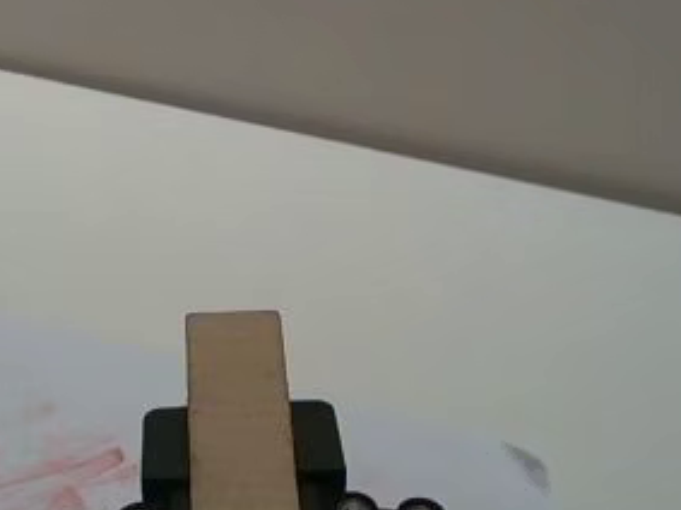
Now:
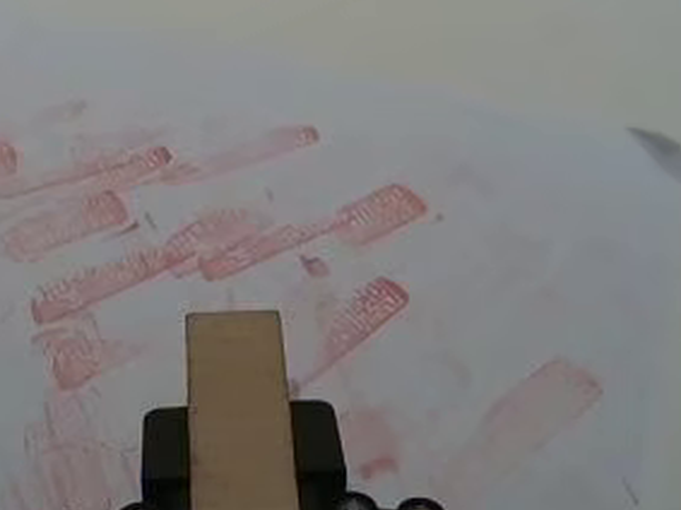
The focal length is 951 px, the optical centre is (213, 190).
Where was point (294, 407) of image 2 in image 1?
on the gripper
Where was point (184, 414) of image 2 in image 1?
on the gripper
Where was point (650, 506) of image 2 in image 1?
out of view
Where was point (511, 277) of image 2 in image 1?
out of view
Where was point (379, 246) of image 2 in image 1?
out of view
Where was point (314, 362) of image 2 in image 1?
out of view
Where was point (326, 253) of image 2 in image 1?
out of view
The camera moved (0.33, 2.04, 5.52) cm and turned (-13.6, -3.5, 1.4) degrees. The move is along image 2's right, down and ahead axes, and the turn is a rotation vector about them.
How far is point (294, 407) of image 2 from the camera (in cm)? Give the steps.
In image 1: it moves with the camera, so can't triangulate
Depth by eye ≈ 16.2 cm
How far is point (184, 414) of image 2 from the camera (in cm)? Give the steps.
In image 1: it moves with the camera, so can't triangulate
Depth by eye ≈ 16.3 cm
